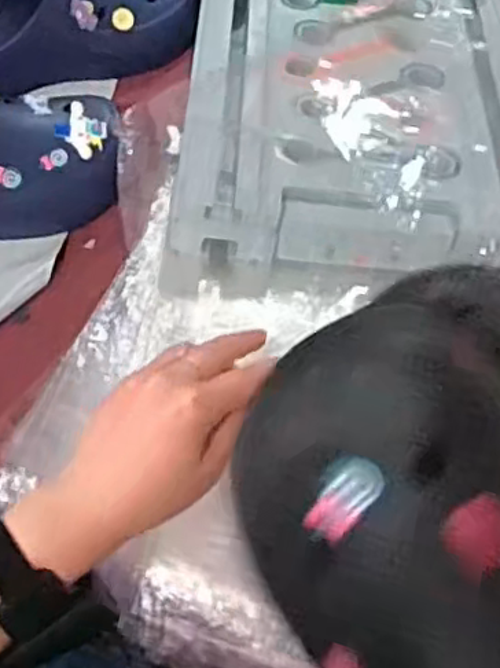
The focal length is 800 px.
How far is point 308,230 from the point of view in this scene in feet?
2.061

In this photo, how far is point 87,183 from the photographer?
65.1cm

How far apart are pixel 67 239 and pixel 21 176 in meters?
0.070

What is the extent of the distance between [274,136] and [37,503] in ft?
1.205

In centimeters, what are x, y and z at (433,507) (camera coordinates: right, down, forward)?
(5.4, 5.1, 25.1)

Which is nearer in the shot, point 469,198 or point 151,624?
point 151,624

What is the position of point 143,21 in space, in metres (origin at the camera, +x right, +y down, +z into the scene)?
(-0.106, -0.312, 0.774)

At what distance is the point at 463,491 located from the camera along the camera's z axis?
0.816 ft

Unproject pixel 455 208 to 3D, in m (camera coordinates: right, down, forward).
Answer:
(0.157, -0.098, 0.635)

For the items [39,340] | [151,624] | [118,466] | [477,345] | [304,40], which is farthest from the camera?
[304,40]

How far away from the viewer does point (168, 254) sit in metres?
0.646

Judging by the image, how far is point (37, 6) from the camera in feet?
2.370

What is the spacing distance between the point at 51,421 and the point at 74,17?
1.311 feet

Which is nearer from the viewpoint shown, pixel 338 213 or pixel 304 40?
pixel 338 213

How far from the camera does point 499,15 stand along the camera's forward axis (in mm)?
806

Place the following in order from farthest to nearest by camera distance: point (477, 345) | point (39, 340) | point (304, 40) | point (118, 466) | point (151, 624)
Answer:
point (304, 40)
point (39, 340)
point (151, 624)
point (118, 466)
point (477, 345)

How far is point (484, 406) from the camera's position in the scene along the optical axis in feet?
0.869

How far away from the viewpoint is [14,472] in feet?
1.748

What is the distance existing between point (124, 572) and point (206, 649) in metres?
0.066

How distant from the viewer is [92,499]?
16.96 inches

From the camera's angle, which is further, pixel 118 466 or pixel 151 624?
pixel 151 624

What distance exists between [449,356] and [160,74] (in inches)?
24.16

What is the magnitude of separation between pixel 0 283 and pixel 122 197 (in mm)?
121
